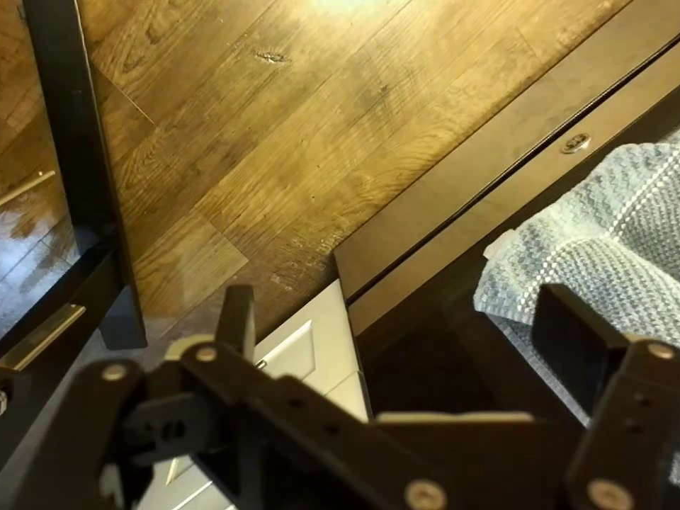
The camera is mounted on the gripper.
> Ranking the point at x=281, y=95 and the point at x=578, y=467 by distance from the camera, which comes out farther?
point at x=281, y=95
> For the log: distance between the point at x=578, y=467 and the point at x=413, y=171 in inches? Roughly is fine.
36
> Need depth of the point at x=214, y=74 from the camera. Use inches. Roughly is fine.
34
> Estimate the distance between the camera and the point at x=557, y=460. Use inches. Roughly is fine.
3
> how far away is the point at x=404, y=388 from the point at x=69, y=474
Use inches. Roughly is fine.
21
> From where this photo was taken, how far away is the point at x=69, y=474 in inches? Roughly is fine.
3
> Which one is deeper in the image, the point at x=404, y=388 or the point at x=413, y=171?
point at x=413, y=171
